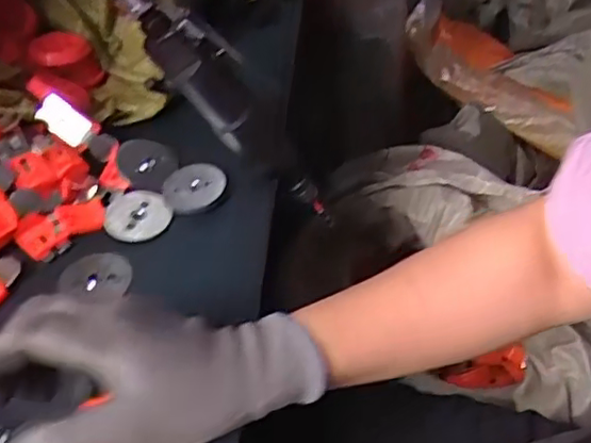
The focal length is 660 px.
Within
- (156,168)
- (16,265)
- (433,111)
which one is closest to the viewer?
(16,265)

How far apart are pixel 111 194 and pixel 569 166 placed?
322 millimetres

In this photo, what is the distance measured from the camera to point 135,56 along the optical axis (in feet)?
1.920

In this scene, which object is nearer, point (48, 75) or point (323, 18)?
point (48, 75)

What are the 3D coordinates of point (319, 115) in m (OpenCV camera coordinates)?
(0.042, -0.179, 1.113)

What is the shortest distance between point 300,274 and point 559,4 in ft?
4.325

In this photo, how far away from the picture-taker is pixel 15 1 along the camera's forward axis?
1.952ft

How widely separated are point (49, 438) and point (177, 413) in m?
0.057

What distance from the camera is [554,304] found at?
40.0 centimetres

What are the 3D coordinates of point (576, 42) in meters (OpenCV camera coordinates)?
(0.496, -0.317, 1.138)

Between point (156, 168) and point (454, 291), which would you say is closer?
point (454, 291)

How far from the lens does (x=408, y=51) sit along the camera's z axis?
42.94 inches

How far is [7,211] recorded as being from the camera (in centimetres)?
46.5

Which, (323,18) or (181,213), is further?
(323,18)

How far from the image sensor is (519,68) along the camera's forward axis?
3.817ft

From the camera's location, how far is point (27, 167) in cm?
48.9

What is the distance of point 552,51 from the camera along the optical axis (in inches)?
44.83

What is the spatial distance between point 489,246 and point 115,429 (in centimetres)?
23.6

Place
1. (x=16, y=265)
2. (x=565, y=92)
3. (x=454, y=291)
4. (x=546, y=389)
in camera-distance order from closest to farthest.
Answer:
1. (x=454, y=291)
2. (x=16, y=265)
3. (x=546, y=389)
4. (x=565, y=92)

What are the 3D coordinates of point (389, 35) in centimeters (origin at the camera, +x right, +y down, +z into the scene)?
(14.3, -28.4, 100.1)

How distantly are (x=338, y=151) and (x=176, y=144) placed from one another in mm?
732

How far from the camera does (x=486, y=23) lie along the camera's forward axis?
1.640 m

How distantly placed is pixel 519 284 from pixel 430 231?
0.355 m
